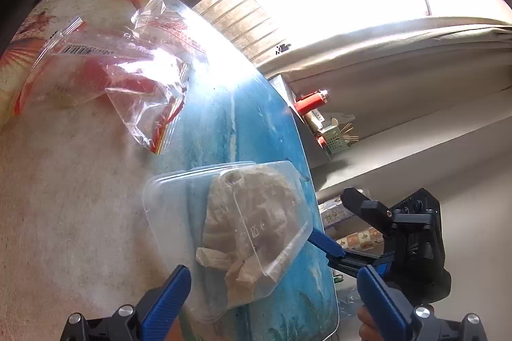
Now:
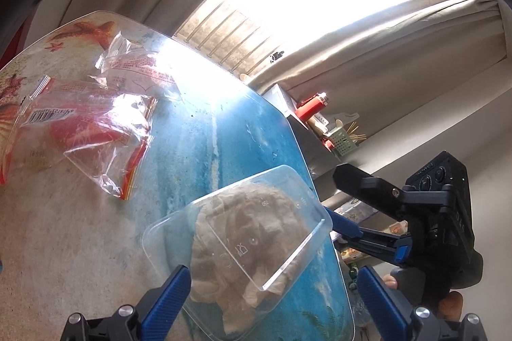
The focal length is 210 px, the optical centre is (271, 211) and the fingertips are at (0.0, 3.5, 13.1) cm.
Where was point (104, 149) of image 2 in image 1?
[138, 100]
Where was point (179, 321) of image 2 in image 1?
[197, 287]
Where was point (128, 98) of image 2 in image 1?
[165, 55]
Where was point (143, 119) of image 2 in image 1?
[179, 79]
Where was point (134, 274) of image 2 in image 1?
[156, 232]
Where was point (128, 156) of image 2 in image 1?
[159, 112]
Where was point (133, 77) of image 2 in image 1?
[165, 39]
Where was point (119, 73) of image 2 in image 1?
[152, 32]
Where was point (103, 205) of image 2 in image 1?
[129, 156]
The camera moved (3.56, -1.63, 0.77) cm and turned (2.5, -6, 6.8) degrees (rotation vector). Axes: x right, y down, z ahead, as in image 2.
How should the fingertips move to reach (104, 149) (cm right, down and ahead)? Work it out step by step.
Same point in image 1: (138, 100)
Lens distortion: too large to triangulate
Depth by eye ≈ 11.2 cm
Right of the camera ≈ -12.3 cm
Down from the camera ≈ -4.5 cm
Offset = (right, down, depth) - fingertips = (-12.3, -4.5, 11.2) - (0.0, 3.5, 13.1) = (-12.3, -8.0, -1.9) cm
Between the fingers? no
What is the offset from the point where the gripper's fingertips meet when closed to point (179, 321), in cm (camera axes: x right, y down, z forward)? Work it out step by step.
Same point in image 1: (197, 287)
Lens distortion: too large to triangulate
Depth by eye ≈ 12.4 cm
Right of the camera ≈ -6.5 cm
Down from the camera ≈ 7.9 cm
Offset = (right, down, depth) - fingertips = (-6.5, 7.9, 12.4) - (0.0, 3.5, 13.1) = (-6.5, 4.4, -0.7) cm
Between the fingers? no
